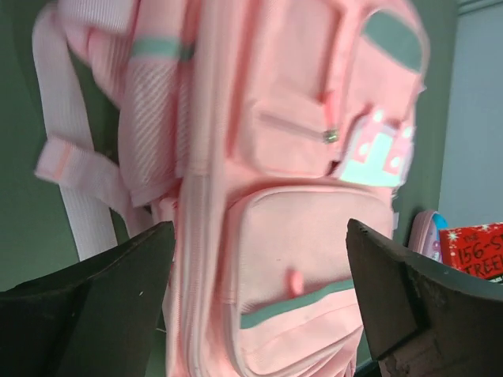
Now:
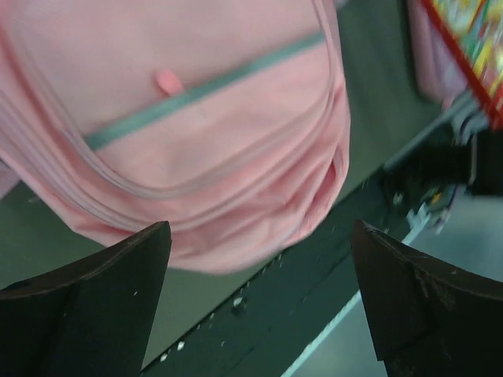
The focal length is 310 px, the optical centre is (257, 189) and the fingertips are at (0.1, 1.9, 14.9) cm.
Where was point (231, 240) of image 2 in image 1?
out of view
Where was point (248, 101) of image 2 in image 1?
[328, 313]
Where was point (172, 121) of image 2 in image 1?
[289, 315]
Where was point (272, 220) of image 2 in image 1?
out of view
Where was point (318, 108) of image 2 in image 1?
[357, 329]
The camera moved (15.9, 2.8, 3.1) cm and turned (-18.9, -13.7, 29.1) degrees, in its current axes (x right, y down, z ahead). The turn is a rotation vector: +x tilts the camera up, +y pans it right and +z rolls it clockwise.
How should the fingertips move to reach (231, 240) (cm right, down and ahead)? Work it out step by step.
In image 1: out of view, so can't triangulate
Depth by eye ≈ 23.4 cm
Right of the camera = (x - centre x) * depth / focal length = (231 - 257) * 23.4 / 310 = -2.0 cm
Down from the camera = (y - centre y) * depth / focal length = (240 - 189) * 23.4 / 310 = 3.8 cm
From the fingertips = (right, down, depth) - fingertips = (-2.0, 3.8, 23.4) - (0.1, 1.9, 14.9) = (-2.1, 1.9, 8.5) cm
Between the fingers? no
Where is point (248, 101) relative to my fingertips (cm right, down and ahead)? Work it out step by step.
In image 1: (328, 313)
Lens distortion: small
Without the rotation = (328, 313) rotated by (18.9, 13.7, -29.1) degrees = (433, 145)
Shift in x = 433 - 248 = 185 px
Pixels from centre = 433 - 257 = 176 px
Depth = (focal length * move right - pixels from centre * move ahead) / shift = (310 * 15.9 - 176 * 3.1) / 185 = (4929 - 545.6) / 185 = 4383.4 / 185 = 23.7 cm
Right of the camera = (x - centre x) * depth / focal length = (248 - 257) * 23.7 / 310 = -0.7 cm
Down from the camera = (y - centre y) * depth / focal length = (101 - 189) * 23.7 / 310 = -6.7 cm
From the fingertips = (right, down, depth) - fingertips = (-0.7, -6.7, 23.7) - (0.1, 1.9, 14.9) = (-0.8, -8.6, 8.8) cm
Between the fingers? no
